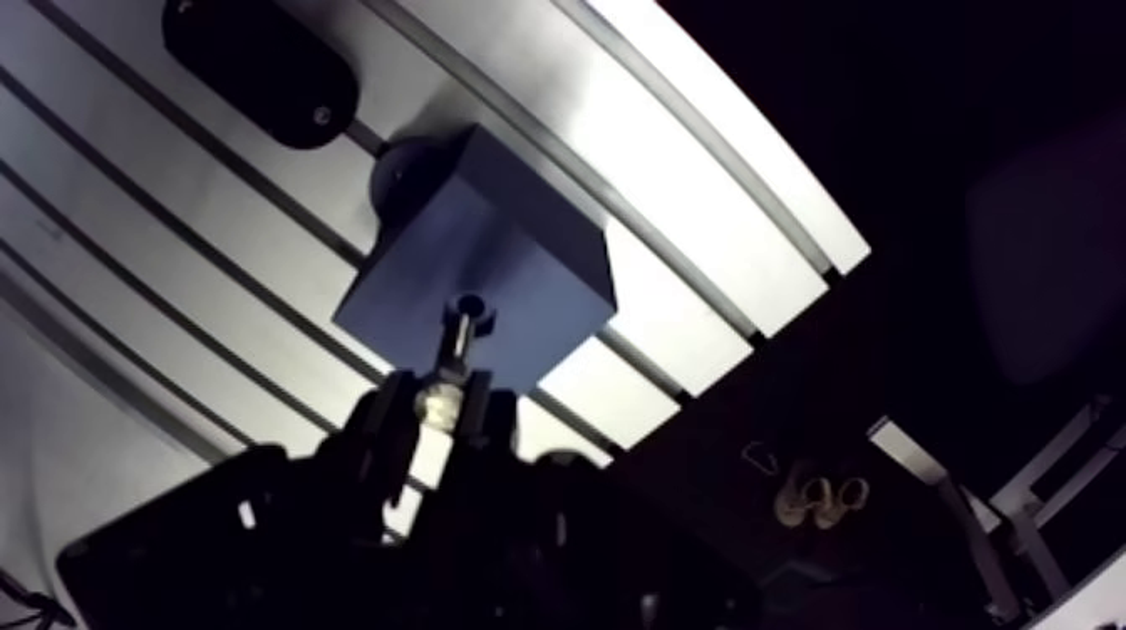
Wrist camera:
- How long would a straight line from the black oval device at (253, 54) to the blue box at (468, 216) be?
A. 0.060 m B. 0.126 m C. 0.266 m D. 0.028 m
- B
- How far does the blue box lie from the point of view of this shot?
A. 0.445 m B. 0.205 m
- B
